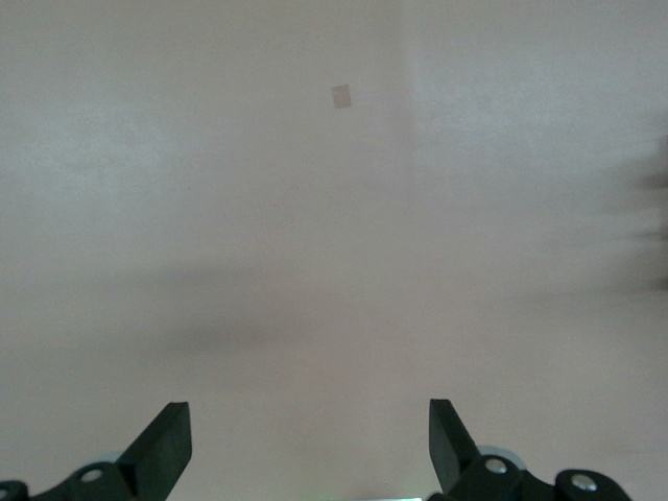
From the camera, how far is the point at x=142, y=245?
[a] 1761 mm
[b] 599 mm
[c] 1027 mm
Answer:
[b]
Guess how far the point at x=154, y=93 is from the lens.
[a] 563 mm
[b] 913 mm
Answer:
[a]
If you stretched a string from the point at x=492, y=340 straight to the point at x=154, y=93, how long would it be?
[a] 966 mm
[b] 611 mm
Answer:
[b]
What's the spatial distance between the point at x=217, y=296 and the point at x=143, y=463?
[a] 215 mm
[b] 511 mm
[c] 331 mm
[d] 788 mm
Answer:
[b]
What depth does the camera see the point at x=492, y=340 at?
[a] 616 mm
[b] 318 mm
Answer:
[a]
